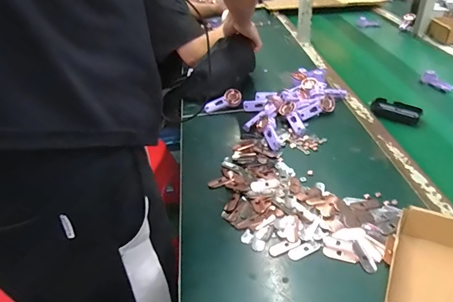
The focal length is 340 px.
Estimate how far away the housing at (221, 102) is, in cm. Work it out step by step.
Opposite edges: (203, 107), (242, 98)
True span ≈ 9.7 cm
Span in pixels = √((242 - 203)² + (107 - 98)²) = 40 px
Depth = focal length · true span / span in pixels = 340 · 9.7 / 40 = 82.4 cm
